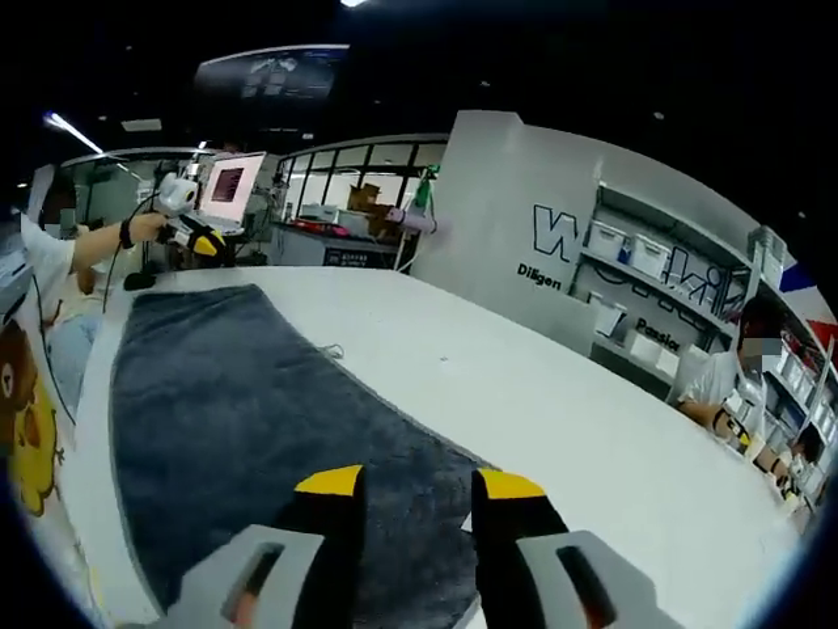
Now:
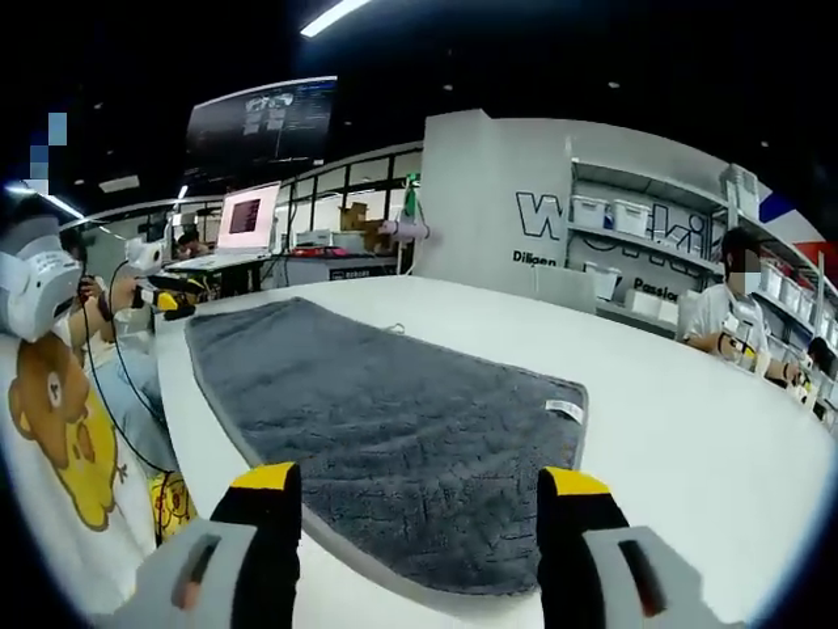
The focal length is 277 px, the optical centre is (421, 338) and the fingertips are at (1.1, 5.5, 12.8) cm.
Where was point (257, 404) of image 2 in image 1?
[142, 436]
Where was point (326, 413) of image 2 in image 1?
[200, 467]
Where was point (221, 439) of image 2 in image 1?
[106, 476]
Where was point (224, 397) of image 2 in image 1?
[117, 418]
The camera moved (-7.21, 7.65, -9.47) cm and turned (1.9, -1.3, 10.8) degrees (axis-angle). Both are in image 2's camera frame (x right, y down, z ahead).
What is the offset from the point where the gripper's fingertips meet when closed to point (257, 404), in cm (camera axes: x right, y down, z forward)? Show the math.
Same point in image 1: (142, 436)
Lens distortion: too large to triangulate
Depth by eye ≈ 25.0 cm
Right of the camera ≈ -17.3 cm
Down from the camera ≈ 7.0 cm
From the fingertips = (right, down, depth) - fingertips = (-17.3, 7.0, 25.0) - (1.1, 5.5, 12.8) = (-18.4, 1.5, 12.2) cm
Is that point where the fingertips would close? no
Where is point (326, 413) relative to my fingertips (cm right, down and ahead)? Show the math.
Same point in image 1: (200, 467)
Lens distortion: too large to triangulate
Depth by eye ≈ 25.5 cm
Right of the camera ≈ -9.3 cm
Down from the camera ≈ 7.4 cm
From the fingertips = (right, down, depth) - fingertips = (-9.3, 7.4, 25.5) - (1.1, 5.5, 12.8) = (-10.4, 1.9, 12.7) cm
Is that point where the fingertips would close? no
